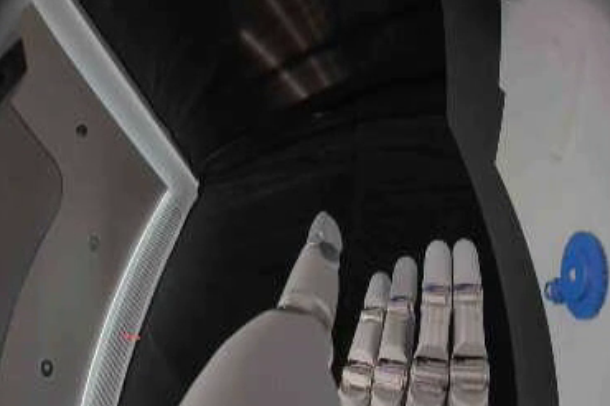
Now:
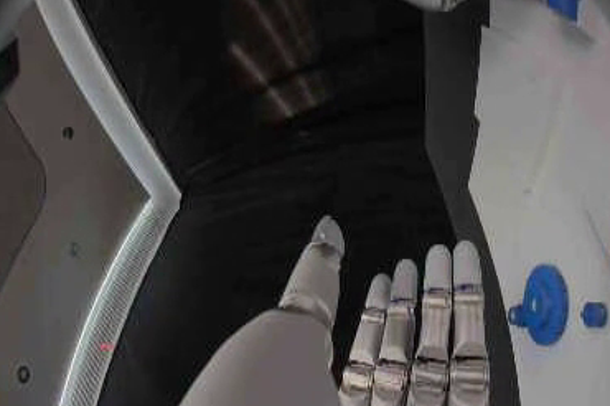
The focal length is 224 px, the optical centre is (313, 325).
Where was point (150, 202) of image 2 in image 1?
[168, 192]
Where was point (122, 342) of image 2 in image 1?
[144, 332]
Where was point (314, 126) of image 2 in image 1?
[330, 107]
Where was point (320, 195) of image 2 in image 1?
[339, 178]
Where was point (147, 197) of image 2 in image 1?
[165, 188]
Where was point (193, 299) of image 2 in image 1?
[214, 286]
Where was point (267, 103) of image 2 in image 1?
[280, 86]
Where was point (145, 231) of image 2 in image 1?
[164, 222]
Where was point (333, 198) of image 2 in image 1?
[354, 181]
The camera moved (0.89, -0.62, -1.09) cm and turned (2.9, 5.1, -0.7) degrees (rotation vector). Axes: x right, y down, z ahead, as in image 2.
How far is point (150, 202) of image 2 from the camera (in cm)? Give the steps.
Same point in image 1: (168, 192)
Lens distortion: too large to triangulate
Depth by eye ~ 128.3 cm
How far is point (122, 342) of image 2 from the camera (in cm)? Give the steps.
Same point in image 1: (144, 332)
Lens distortion: too large to triangulate
Depth by eye ~ 114.2 cm
